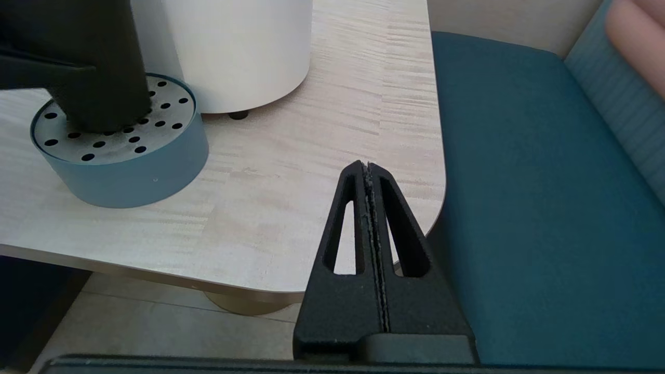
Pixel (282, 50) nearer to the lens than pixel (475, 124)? yes
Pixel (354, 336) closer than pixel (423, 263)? yes
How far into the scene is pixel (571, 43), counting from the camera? around 117.8 cm
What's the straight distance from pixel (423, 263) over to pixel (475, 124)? around 84.5 cm
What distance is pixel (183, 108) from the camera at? around 28.0 cm
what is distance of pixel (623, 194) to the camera around 72.9 cm
